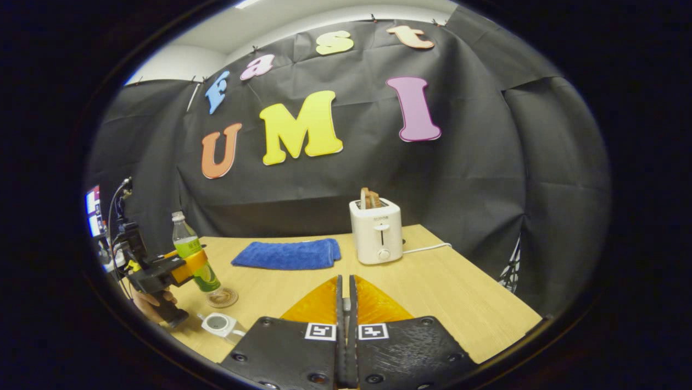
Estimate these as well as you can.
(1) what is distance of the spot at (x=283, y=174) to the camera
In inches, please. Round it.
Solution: 26
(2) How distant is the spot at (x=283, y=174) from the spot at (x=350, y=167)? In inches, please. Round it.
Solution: 10
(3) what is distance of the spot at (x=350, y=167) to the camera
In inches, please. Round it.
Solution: 24
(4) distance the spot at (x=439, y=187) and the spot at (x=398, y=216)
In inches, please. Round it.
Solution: 10
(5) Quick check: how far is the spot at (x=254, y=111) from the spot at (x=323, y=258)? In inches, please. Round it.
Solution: 30
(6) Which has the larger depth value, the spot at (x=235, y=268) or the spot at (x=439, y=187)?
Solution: spot at (x=439, y=187)
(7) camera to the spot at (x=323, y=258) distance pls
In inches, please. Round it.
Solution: 18
